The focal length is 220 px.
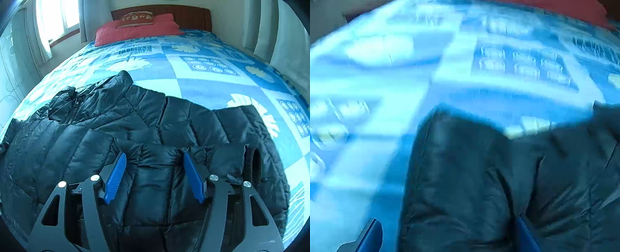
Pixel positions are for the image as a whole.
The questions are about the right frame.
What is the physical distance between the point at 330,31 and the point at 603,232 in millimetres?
2059

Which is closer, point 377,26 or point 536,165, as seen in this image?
point 536,165

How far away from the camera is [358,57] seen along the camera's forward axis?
0.315 meters

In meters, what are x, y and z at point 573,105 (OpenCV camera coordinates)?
(0.134, -0.030, 0.244)

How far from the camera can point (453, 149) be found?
12.5 centimetres

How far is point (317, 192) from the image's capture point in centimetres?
12.7

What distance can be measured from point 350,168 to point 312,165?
39 millimetres

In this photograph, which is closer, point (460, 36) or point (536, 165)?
point (536, 165)

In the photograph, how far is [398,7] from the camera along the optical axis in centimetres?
63.3

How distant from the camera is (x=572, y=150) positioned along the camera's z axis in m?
0.157

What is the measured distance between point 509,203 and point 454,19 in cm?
50.0

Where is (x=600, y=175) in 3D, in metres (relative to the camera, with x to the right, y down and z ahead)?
(0.106, 0.032, 0.141)

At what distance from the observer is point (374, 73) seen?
0.885ft

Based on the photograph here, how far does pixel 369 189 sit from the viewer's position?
0.443 ft

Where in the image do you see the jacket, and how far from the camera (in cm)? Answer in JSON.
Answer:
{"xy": [455, 219], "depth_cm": 9.8}

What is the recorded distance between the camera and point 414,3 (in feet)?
2.266

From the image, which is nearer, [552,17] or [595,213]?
[595,213]

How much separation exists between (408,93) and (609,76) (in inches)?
14.28
